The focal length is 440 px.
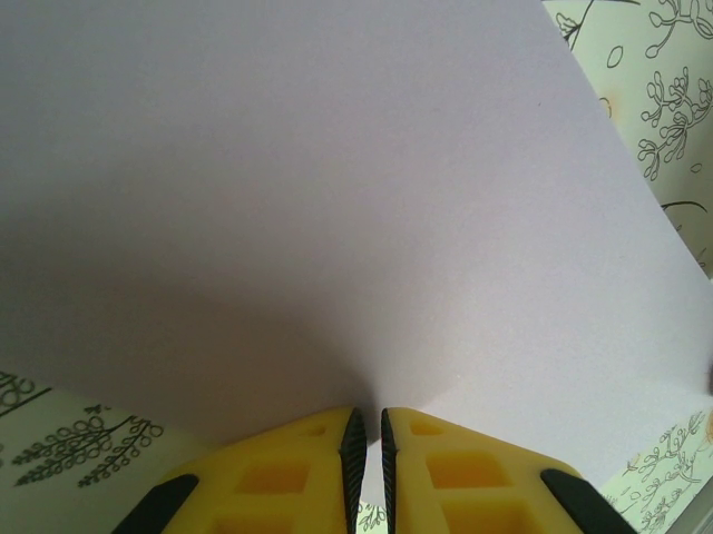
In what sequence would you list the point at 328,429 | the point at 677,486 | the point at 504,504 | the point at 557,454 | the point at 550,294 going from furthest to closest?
the point at 677,486, the point at 557,454, the point at 550,294, the point at 328,429, the point at 504,504

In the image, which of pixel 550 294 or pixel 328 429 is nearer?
pixel 328 429

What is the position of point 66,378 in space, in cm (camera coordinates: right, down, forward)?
(-4.2, 1.6, 6.2)

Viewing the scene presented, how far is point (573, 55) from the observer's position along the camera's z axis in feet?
0.313

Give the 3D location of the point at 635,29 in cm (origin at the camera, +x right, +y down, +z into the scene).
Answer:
(6.7, -5.8, 10.5)

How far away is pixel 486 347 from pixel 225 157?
76mm

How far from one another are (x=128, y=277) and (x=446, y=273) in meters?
0.061

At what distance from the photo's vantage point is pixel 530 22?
3.41 inches

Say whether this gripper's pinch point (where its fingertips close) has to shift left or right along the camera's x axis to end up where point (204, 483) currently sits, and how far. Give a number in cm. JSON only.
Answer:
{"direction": "left", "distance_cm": 2.4}

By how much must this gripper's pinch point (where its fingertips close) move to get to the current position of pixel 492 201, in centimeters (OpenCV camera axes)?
(2.7, -4.9, 0.2)

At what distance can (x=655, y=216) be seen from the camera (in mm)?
133

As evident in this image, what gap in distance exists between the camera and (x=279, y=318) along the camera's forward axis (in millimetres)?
76

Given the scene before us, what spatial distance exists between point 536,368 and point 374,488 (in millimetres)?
56

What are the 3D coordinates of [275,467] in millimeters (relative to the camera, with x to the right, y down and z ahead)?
(-14, 33, 70)

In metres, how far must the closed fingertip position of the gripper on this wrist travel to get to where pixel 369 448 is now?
0.008

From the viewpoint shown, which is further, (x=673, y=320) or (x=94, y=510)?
(x=673, y=320)

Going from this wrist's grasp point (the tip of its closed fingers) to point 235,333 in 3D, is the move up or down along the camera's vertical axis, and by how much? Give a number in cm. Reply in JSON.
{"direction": "up", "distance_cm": 2.3}

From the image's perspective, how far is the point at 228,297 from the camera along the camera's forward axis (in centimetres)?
7.0

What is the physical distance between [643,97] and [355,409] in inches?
4.32

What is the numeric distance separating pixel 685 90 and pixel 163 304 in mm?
148

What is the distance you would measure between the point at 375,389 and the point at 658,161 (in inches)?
4.26

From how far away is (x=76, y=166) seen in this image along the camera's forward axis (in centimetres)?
5.5

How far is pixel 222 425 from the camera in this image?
3.00 inches

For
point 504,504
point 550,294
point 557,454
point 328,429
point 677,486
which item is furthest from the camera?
point 677,486

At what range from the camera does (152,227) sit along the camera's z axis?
61 mm

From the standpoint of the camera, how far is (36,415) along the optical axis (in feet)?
0.201

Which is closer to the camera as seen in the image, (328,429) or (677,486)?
(328,429)
